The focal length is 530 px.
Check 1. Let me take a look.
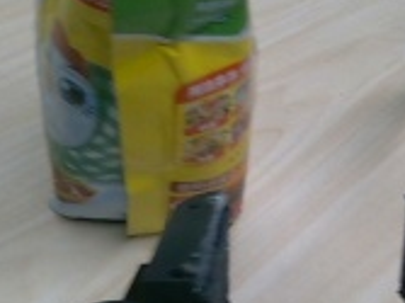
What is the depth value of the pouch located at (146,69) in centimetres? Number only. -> 13.8
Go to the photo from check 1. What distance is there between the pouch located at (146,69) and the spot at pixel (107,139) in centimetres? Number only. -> 3.3
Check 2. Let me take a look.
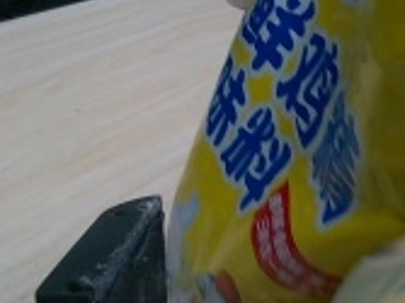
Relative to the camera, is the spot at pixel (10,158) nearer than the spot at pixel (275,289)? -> no
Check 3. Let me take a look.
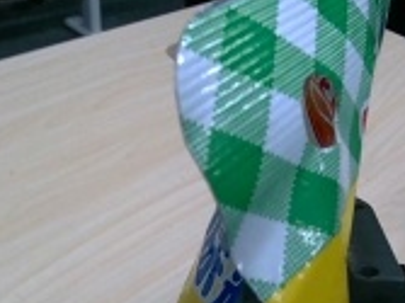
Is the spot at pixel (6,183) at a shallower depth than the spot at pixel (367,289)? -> no
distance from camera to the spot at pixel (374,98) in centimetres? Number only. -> 50.2
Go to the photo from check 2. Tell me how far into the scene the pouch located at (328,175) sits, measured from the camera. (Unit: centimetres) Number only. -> 11.0
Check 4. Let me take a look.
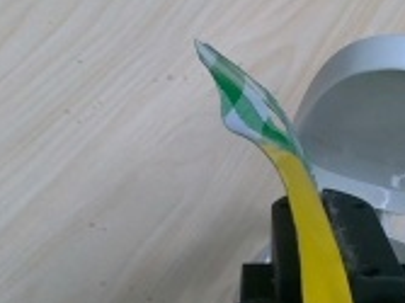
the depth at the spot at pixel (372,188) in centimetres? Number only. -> 18.9
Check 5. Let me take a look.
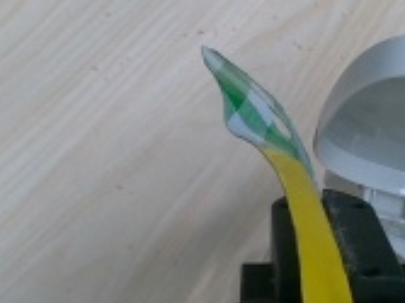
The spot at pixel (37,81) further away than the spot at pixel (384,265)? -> yes
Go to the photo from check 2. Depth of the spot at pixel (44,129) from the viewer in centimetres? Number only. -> 34.0
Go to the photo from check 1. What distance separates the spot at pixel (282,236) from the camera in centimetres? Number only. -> 21.9
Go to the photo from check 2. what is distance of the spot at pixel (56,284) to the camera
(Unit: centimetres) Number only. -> 7.2
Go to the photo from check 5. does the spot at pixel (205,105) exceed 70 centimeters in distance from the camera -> no
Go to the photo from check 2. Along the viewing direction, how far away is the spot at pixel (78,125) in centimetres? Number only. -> 34.6
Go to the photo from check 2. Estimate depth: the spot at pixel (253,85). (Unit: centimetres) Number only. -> 13.6
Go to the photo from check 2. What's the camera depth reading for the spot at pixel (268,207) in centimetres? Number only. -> 12.5
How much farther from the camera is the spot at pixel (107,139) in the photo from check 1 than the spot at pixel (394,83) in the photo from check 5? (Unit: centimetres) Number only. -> 3.6
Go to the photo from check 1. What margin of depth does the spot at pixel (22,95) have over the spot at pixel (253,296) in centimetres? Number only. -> 7.8
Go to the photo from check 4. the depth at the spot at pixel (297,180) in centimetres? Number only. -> 10.4
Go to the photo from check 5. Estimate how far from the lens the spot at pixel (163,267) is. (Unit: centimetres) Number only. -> 27.2
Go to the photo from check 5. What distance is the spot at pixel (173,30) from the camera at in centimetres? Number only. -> 31.2
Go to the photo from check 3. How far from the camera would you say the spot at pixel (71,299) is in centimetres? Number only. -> 29.8
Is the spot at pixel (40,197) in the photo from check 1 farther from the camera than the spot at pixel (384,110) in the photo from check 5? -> yes
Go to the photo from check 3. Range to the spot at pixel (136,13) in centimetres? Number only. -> 221.9
